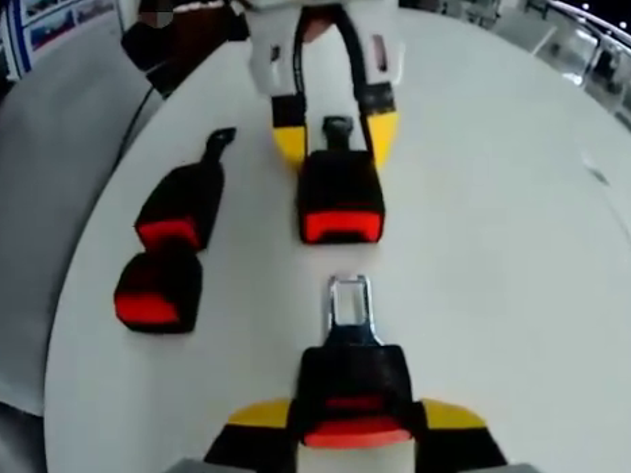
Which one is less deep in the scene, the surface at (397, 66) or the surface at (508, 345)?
The surface at (508, 345).
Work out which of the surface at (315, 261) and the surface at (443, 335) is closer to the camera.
The surface at (443, 335).
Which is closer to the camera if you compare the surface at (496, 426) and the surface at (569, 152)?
The surface at (496, 426).
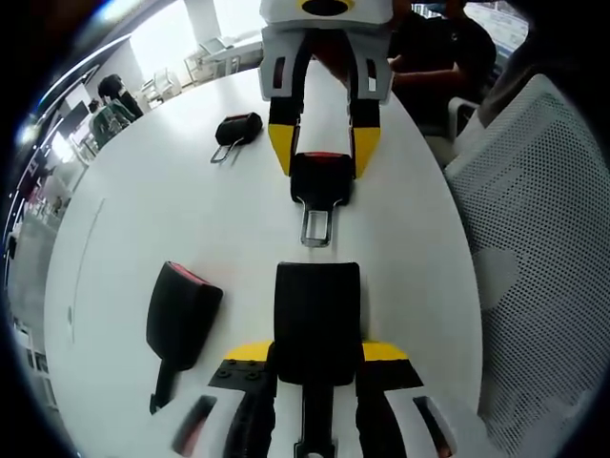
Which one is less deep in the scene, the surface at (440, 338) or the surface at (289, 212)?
The surface at (440, 338).
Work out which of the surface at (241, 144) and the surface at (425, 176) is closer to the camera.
The surface at (425, 176).
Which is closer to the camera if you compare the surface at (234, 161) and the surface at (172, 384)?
The surface at (172, 384).
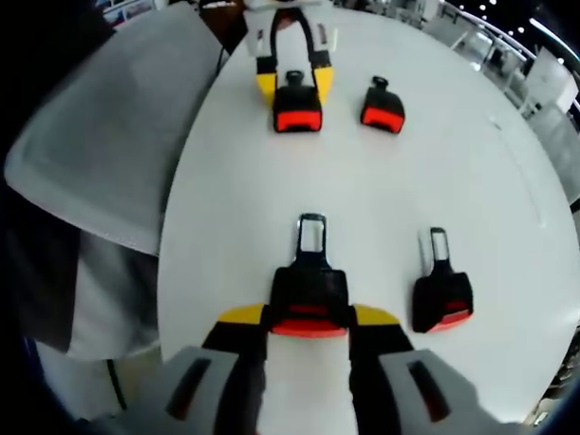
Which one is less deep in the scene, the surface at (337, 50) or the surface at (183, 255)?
The surface at (183, 255).
